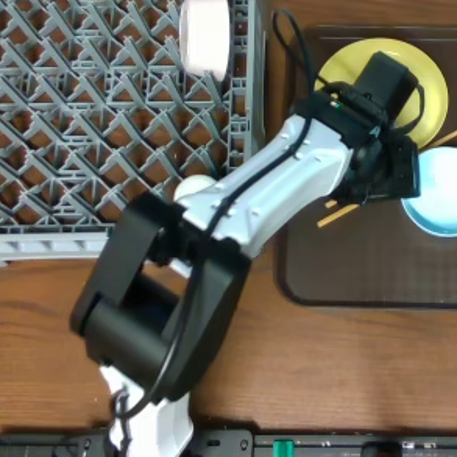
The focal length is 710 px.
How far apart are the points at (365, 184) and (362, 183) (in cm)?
0.8
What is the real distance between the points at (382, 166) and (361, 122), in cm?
13.0
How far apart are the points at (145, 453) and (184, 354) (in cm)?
21.1
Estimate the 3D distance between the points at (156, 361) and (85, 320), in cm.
6.0
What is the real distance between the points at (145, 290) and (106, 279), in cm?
2.9
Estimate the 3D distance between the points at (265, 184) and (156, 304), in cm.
11.8
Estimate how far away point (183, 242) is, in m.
0.50
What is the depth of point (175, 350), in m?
0.48
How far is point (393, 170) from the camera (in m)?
0.80
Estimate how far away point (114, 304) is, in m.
0.49
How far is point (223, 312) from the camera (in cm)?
47.8
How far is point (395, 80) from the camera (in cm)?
69.3
